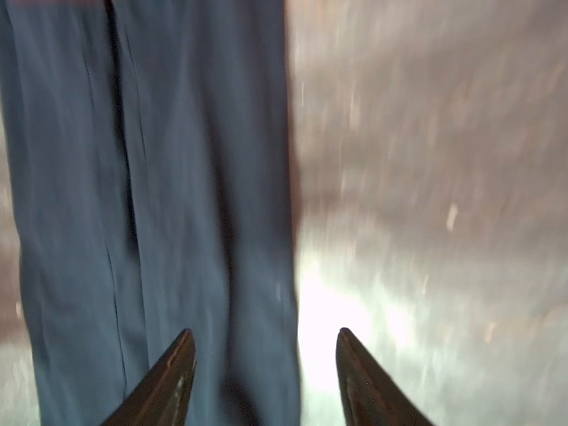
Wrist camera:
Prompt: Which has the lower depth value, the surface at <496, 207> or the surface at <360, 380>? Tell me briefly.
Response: The surface at <360, 380> is closer to the camera.

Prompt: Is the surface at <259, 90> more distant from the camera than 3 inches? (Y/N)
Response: Y

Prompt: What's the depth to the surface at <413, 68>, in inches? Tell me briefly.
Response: 5.8 inches, roughly.

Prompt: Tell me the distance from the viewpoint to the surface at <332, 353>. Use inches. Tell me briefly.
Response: Looks like 6.5 inches.

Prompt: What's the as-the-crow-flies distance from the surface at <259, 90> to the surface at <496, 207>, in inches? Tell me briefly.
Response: Just about 6.2 inches.

